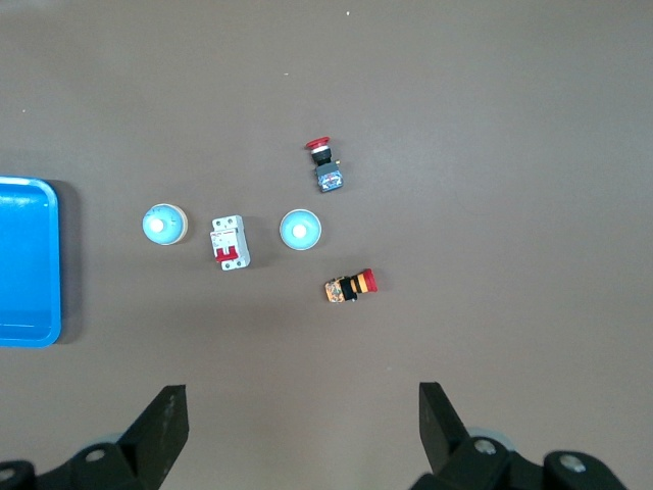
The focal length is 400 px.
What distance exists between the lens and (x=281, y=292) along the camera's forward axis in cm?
63.7

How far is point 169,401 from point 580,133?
69.1cm

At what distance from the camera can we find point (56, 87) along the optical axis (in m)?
0.596

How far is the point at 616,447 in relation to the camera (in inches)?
26.48

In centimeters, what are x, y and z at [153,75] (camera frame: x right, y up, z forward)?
(-26.6, 26.1, 59.5)

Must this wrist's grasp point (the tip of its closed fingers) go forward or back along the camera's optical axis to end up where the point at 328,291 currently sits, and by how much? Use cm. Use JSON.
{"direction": "forward", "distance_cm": 45.0}

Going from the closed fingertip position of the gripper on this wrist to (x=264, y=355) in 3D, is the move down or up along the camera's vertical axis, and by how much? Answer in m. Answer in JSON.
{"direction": "down", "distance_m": 0.120}

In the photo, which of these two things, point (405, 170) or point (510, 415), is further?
point (510, 415)

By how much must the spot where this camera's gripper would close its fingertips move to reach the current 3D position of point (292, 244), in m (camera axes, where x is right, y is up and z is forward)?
(-0.044, 0.063, 0.435)

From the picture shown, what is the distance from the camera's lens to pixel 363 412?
0.663 m

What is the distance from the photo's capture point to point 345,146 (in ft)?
2.001

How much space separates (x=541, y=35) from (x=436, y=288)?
417 mm

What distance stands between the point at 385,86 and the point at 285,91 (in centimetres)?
15.2

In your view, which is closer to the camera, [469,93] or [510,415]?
[469,93]

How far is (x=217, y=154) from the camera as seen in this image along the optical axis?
24.02 inches

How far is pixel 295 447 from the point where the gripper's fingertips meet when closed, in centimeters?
58.2

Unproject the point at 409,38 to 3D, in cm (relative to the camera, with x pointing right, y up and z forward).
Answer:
(12.2, 31.4, 59.1)

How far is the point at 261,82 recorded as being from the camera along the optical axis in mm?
597

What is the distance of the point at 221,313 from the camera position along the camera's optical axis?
2.101 ft

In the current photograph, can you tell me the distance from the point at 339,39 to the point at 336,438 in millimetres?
643

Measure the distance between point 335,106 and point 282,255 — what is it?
24.5 centimetres

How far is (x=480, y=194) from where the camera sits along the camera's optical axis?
0.620 meters

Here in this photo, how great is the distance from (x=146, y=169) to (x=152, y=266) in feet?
0.502

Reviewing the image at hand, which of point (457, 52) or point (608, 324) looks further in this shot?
point (608, 324)

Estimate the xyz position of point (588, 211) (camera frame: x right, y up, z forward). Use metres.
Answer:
(0.413, 0.056, 0.624)
